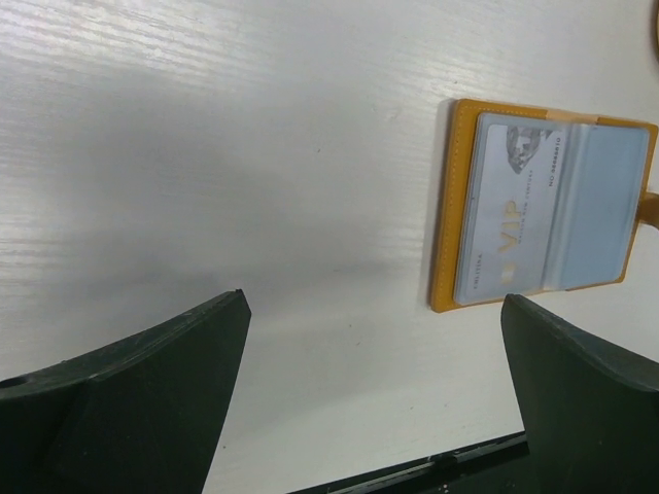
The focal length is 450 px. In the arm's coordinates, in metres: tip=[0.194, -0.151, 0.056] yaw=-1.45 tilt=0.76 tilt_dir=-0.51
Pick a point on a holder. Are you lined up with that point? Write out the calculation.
Holder: at (447, 206)
Spot straight below the gripper: (322, 259)
Error right in the image ≈ 0.061 m
Error up in the image ≈ 0.019 m
Image right, in the arm's axes = (cos(yaw), sin(yaw)) = (cos(-1.45), sin(-1.45)) = (0.121, -0.993)
Image up, in the arm's axes = (-sin(yaw), cos(yaw)) = (0.993, 0.121)
Move = error right * image right + error up * image up = 0.061 * (0.121, -0.993) + 0.019 * (0.993, 0.121) = (0.026, -0.058) m
New position = tip + move = (0.194, -0.151) + (0.026, -0.058) = (0.220, -0.209) m
Distance to move = sqrt(0.026^2 + (-0.058)^2) = 0.064 m
Lined up (within 0.02 m)? 0.064 >= 0.02, so no
